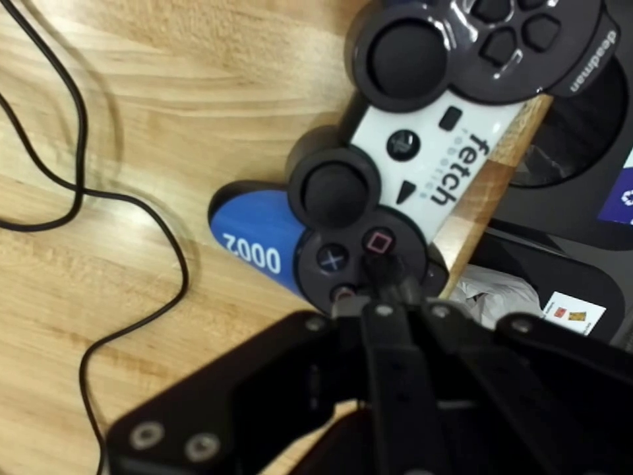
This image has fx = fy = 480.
Q1. Distance of the game controller near (430, 154) from the lens? Reply in plain English.
A1. 164 millimeters.

Q2. Pixel (44, 267): how much farther than the face buttons near (331, 257)? Reply in plain English.
A2. Approximately 71 millimeters.

Q3. does pixel (227, 71) exceed 310 millimeters in distance from the camera
True or false?
A3. false

